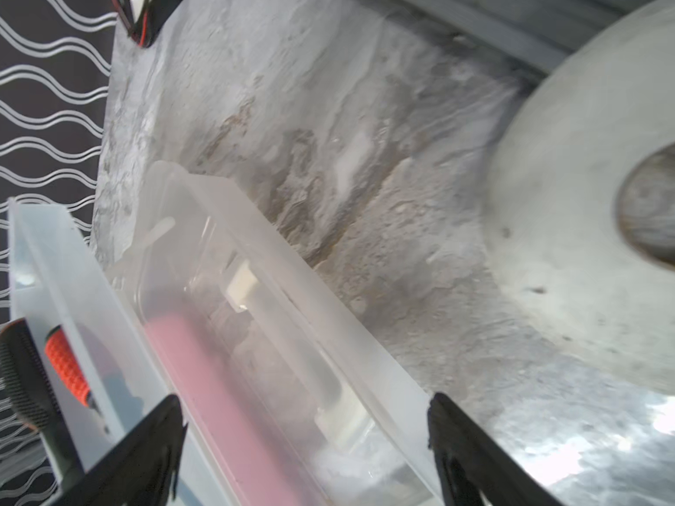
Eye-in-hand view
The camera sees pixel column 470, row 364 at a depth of 15.5 centimetres.
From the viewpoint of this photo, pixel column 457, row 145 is 14.1 centimetres away.
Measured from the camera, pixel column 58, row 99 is 31.8 centimetres away.
